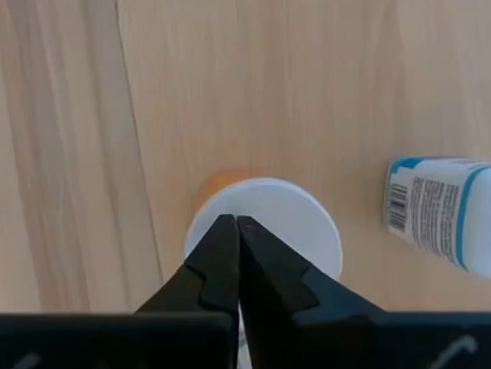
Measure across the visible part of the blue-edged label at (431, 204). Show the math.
True size ≈ 3.4 cm
Opposite edges: (420, 246), (444, 158)
Size in pixels = √((444 - 420)² + (246 - 158)²) = 91 px
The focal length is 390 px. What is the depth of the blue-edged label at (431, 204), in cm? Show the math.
Distance from the camera = focal length · true size / size in pixels = 390 · 3.4 / 91 = 14.6 cm
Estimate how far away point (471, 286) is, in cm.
18.4
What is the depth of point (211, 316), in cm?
3.5
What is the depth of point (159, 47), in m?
0.17
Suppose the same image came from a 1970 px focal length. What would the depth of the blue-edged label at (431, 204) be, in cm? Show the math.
Distance from the camera = focal length · true size / size in pixels = 1970 · 3.4 / 91 = 73.6 cm
